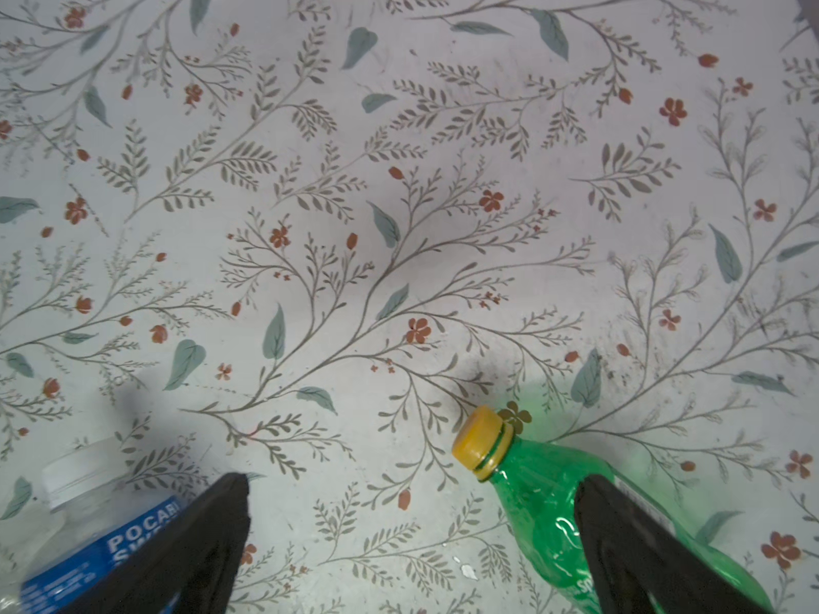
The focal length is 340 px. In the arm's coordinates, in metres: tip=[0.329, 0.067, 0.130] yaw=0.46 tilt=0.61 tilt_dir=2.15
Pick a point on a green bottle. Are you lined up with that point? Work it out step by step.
Green bottle: pixel (536, 474)
Spot straight below the gripper: (430, 417)
Gap right in the picture ~ 0.051 m
Gap up in the picture ~ -0.016 m
Picture right, in the arm's axes = (cos(yaw), sin(yaw)) = (cos(0.46), sin(0.46)) = (0.896, 0.444)
Picture up, in the arm's axes = (-sin(yaw), cos(yaw)) = (-0.444, 0.896)
Move = gap right * picture right + gap up * picture up = 0.051 * (0.896, 0.444) + (-0.016) * (-0.444, 0.896) = (0.053, 0.008) m
Goal = tip + move = (0.329, 0.067) + (0.053, 0.008) = (0.382, 0.075) m
Length of the move = sqrt(0.053**2 + 0.008**2) = 0.054 m
Lined up (within 0.02 m)? 0.054 >= 0.02, so no
